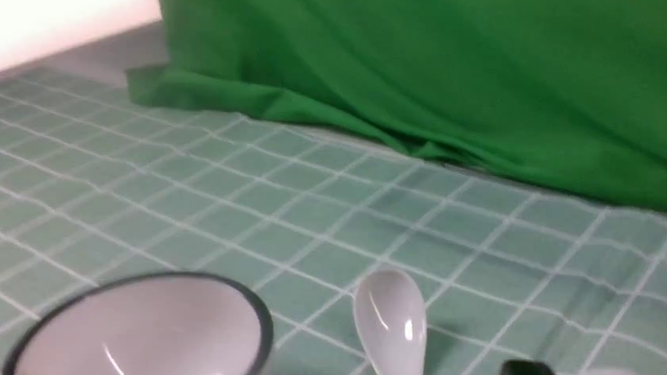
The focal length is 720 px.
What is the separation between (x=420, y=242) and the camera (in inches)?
18.03

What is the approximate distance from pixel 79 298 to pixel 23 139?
370 millimetres

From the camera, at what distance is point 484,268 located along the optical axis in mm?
426

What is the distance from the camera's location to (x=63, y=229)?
0.516m

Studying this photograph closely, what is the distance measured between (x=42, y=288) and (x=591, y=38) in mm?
376

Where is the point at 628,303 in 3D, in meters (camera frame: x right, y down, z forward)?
(0.160, 0.063, 0.383)

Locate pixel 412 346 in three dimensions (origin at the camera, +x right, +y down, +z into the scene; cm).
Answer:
(4.0, 8.0, 35.7)

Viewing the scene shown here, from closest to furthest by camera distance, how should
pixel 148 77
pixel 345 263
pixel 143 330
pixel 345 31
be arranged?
pixel 143 330, pixel 345 263, pixel 345 31, pixel 148 77

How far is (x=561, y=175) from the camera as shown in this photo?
496 millimetres

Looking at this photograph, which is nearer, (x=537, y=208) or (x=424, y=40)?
(x=537, y=208)

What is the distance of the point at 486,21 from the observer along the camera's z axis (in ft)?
1.629

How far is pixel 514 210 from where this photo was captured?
1.575 ft

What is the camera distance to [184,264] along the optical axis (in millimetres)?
463

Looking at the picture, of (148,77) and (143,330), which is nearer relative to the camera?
(143,330)

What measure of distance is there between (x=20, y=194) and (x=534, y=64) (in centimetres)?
39.6

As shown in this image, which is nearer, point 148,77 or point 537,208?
point 537,208

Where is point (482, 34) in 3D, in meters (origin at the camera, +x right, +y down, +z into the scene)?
(0.103, -0.106, 0.503)

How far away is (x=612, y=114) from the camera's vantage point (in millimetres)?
466

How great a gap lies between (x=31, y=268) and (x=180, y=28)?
318mm

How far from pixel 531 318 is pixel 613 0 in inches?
7.98

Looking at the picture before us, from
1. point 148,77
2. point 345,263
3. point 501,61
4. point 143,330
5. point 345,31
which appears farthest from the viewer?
point 148,77

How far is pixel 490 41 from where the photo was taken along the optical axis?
0.502 metres

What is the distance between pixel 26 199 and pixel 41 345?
0.874 feet
